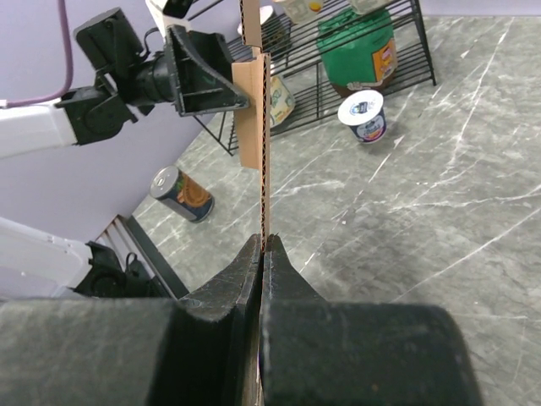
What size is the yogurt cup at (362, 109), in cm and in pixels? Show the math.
Real span ~ 8.2 cm
Opposite edges: (350, 96), (384, 133)
Span in the image = sqrt((384 - 350)**2 + (133 - 96)**2) = 50 px
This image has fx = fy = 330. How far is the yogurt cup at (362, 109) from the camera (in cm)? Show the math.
Depth = focal length * real span / span in the image = 330 * 8.2 / 50 = 54.1 cm
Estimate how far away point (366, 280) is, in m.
0.447
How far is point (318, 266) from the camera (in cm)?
49.5
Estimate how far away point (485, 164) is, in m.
0.445
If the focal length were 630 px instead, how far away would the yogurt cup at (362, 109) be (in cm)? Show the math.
Depth = focal length * real span / span in the image = 630 * 8.2 / 50 = 103.3 cm
